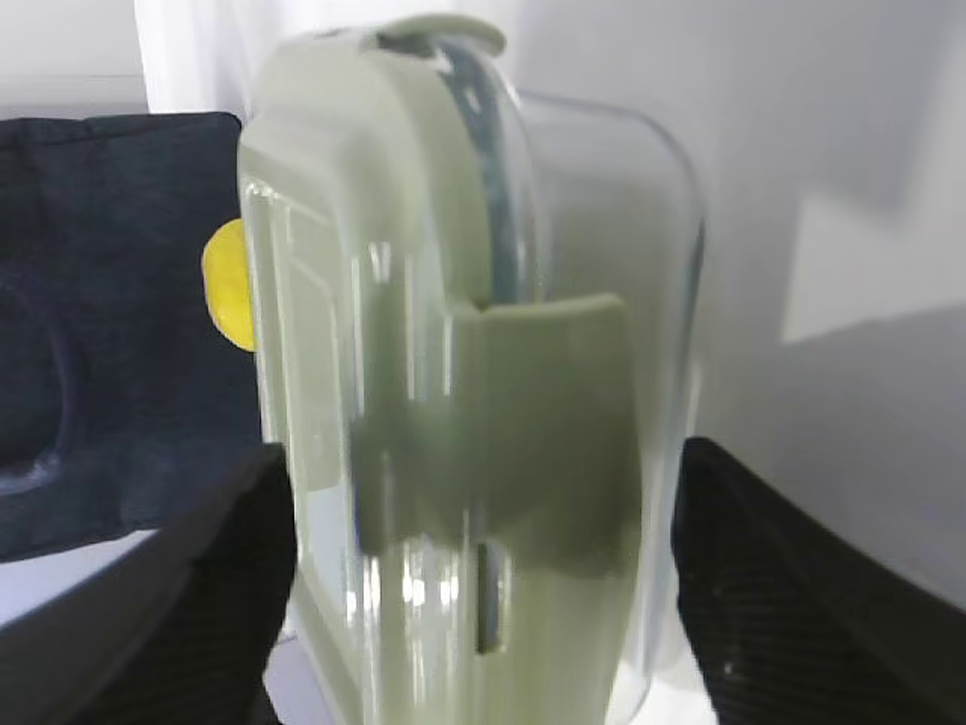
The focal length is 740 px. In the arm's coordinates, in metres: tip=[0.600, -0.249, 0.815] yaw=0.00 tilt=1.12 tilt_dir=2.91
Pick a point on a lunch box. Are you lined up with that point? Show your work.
Lunch box: pixel (483, 425)
Spot straight below the gripper: (479, 491)
Error right in the picture ≈ 0.025 m
Error up in the picture ≈ 0.021 m
Picture right, in the arm's axes = (cos(yaw), sin(yaw)) = (cos(0.00), sin(0.00)) = (1.000, 0.000)
Picture up, in the arm's axes = (-sin(yaw), cos(yaw)) = (0.000, 1.000)
Move = error right × picture right + error up × picture up = 0.025 × (1.000, 0.000) + 0.021 × (0.000, 1.000) = (0.025, 0.021) m
New position = tip + move = (0.600, -0.249) + (0.025, 0.021) = (0.625, -0.228) m
Distance to move = √(0.025² + 0.021²) = 0.033 m
Lined up (within 0.02 m)? 0.033 ≥ 0.02, so no
